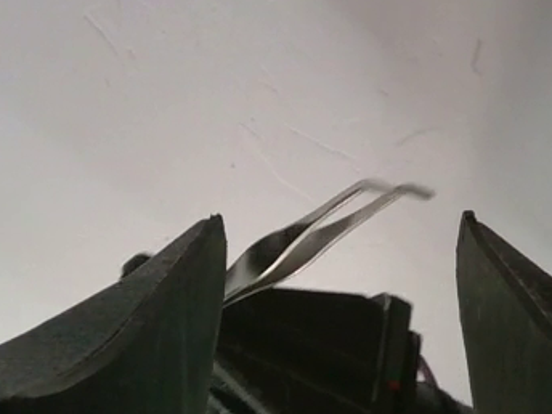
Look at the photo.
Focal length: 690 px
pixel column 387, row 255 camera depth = 71.4 cm
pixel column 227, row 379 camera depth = 18.9 cm
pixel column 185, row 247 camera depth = 12.0 cm
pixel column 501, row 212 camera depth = 70.4 cm
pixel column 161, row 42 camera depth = 62.6 cm
